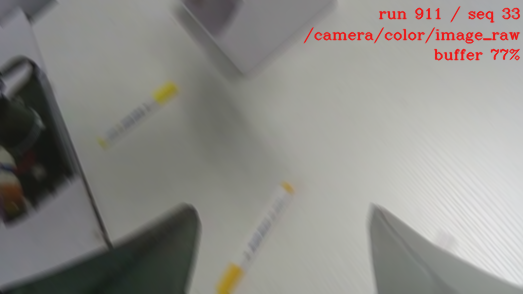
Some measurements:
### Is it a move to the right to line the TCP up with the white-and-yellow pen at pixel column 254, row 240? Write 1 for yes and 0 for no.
0

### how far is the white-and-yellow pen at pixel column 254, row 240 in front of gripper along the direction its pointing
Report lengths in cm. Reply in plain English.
About 11.7 cm, forward only.

